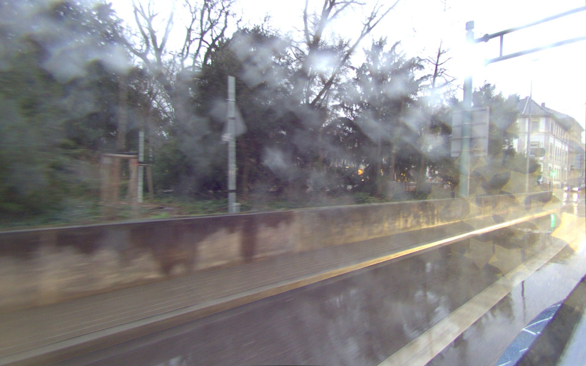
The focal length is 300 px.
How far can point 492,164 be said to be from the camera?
18.4 meters

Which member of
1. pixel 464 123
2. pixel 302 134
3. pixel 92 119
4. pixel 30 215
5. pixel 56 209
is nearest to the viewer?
pixel 30 215

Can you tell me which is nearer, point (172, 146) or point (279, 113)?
point (279, 113)

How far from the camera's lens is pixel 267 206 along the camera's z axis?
8.02 metres

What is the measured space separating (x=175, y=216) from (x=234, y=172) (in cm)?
214

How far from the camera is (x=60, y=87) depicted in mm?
6156

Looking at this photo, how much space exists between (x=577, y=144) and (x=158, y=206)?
302 feet

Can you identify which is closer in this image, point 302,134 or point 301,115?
point 302,134

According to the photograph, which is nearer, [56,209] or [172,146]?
[56,209]

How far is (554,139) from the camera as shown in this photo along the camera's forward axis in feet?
166

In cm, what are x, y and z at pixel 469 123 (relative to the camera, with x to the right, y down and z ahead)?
(721, -215, 1209)

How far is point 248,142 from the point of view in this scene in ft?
29.0

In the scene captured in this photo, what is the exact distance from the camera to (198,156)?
32.9ft

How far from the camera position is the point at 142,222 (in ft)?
17.7

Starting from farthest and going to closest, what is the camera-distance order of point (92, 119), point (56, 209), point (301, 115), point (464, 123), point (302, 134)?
point (92, 119)
point (464, 123)
point (301, 115)
point (302, 134)
point (56, 209)

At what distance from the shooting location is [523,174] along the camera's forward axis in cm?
2149

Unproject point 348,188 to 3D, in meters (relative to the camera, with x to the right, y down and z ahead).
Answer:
(4.23, 0.62, 21.60)

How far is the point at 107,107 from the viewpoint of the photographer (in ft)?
76.1

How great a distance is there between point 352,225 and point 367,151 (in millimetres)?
12630

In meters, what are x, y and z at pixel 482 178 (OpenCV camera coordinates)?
(10.50, -0.05, 16.45)

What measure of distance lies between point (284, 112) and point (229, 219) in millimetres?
3097

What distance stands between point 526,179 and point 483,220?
14772 mm

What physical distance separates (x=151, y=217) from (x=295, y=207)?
337 cm
